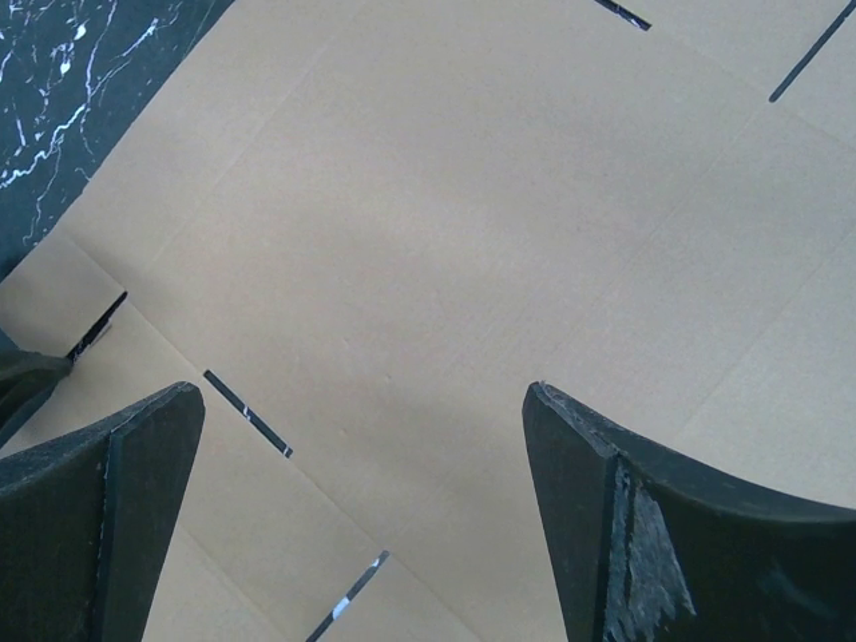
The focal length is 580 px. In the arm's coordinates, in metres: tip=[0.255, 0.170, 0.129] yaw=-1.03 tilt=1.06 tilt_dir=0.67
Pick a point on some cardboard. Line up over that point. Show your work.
Cardboard: pixel (432, 203)
Going straight down, the gripper lands at: (426, 408)
Error right in the picture ≈ 0.005 m
Error up in the picture ≈ 0.094 m
Picture right, in the arm's axes = (cos(yaw), sin(yaw)) = (cos(-1.03), sin(-1.03)) = (0.515, -0.857)
Picture up, in the arm's axes = (-sin(yaw), cos(yaw)) = (0.857, 0.515)
Move = error right × picture right + error up × picture up = 0.005 × (0.515, -0.857) + 0.094 × (0.857, 0.515) = (0.083, 0.044) m
Target = tip + move = (0.255, 0.170) + (0.083, 0.044) = (0.338, 0.214) m
Distance to move = √(0.083² + 0.044²) = 0.094 m
Lined up before the move (within 0.02 m)? 0.094 ≥ 0.02, so no
